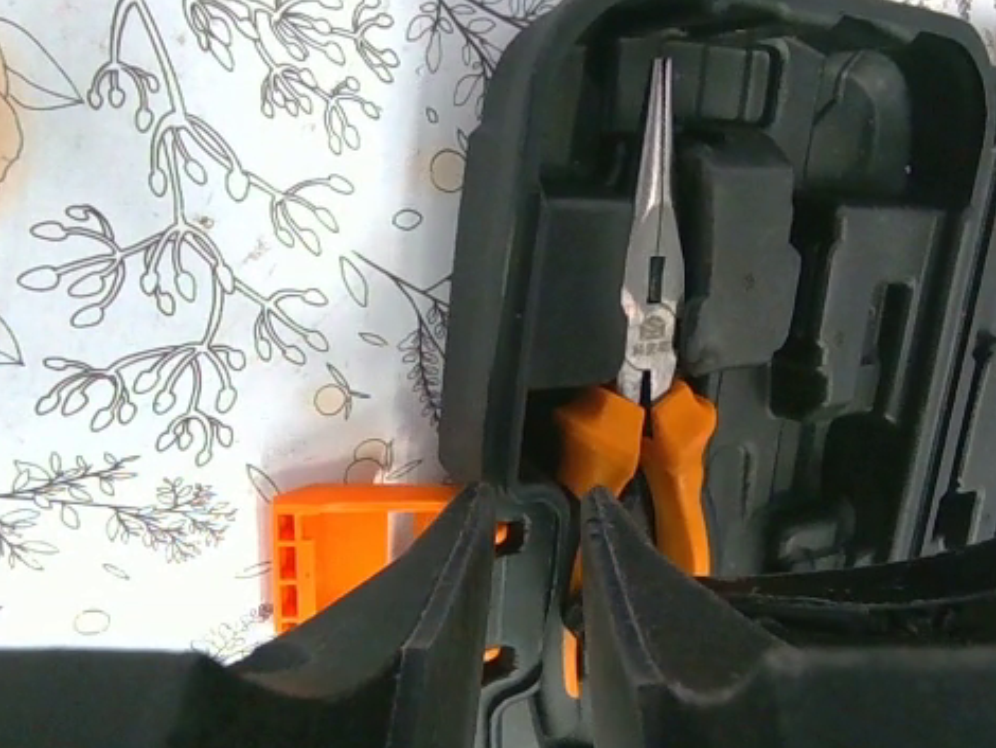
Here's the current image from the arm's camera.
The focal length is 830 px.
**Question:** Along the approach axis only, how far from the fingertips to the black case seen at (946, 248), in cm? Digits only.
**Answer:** 8.8

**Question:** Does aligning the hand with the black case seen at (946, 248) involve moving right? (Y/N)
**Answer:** Y

